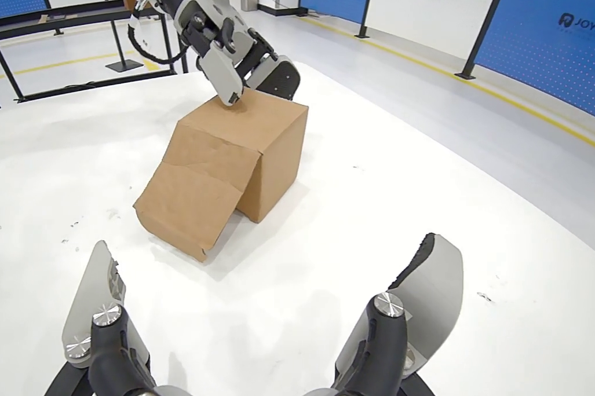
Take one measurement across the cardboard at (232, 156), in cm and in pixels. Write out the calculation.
Real span ≈ 15.5 cm
Edges: (182, 251), (266, 94)
Span in the image = √((266 − 182)² + (251 − 94)²) = 178 px
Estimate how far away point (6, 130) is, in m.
0.391
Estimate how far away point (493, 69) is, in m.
2.130
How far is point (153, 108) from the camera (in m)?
0.424
